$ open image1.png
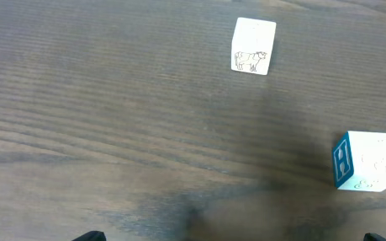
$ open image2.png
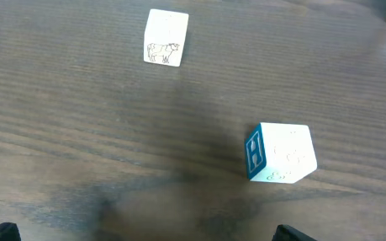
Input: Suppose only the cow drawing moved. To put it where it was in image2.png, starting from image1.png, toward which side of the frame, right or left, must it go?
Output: left
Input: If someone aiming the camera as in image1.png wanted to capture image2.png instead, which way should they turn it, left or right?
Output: right
